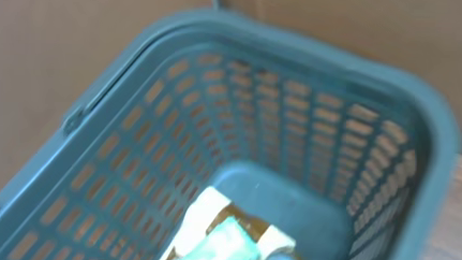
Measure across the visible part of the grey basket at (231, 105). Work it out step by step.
Real span ≈ 32.9 cm
Edges: (19, 172), (446, 189)
Apparent span = √((446 - 19)² + (189 - 172)²) = 427 px
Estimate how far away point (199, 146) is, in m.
0.465
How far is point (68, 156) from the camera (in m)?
0.295
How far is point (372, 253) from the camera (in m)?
0.297
